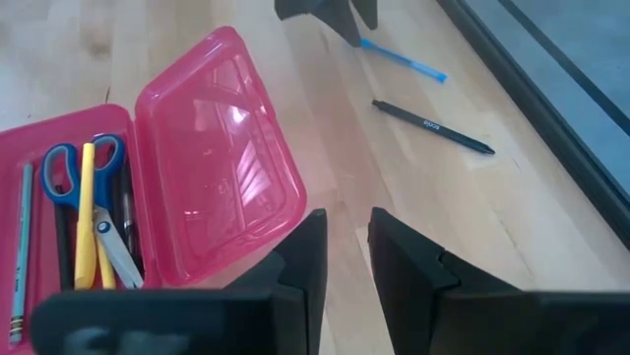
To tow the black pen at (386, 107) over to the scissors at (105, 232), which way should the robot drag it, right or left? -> left
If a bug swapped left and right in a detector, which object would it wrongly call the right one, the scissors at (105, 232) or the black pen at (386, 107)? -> the scissors
